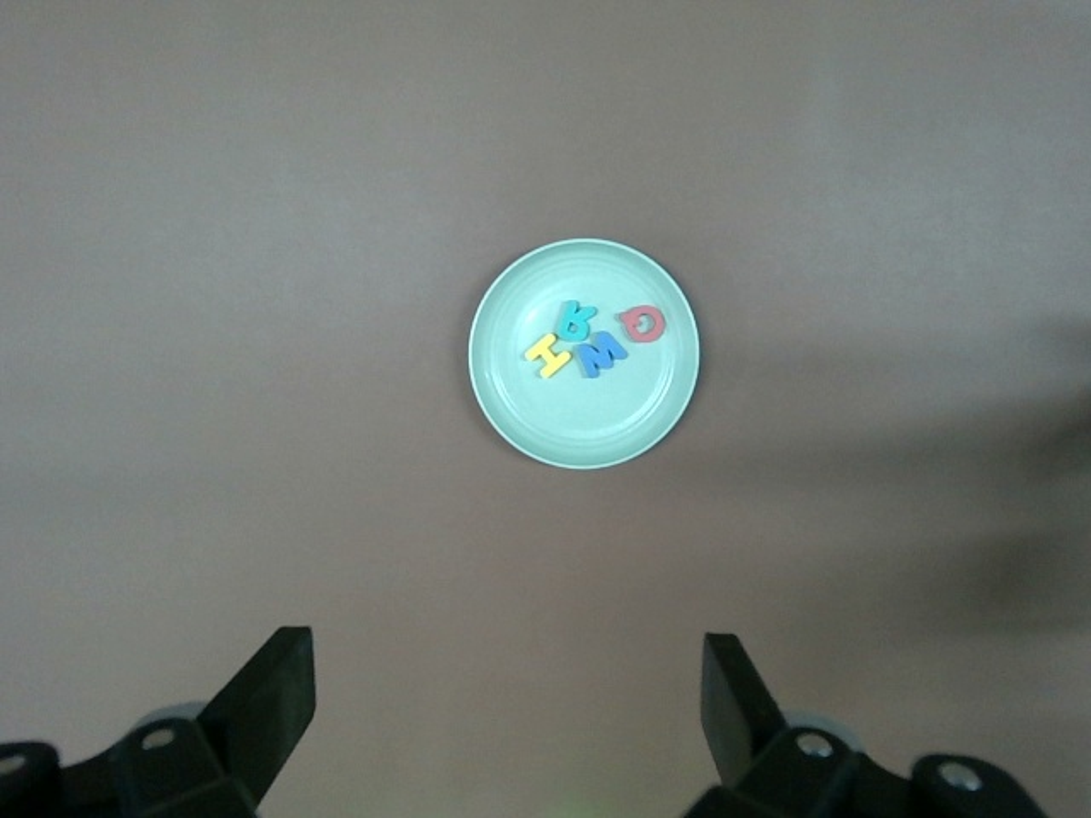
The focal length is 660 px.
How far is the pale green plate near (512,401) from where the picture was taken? 59.6 cm.
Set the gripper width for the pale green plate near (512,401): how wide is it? 20.0 cm.
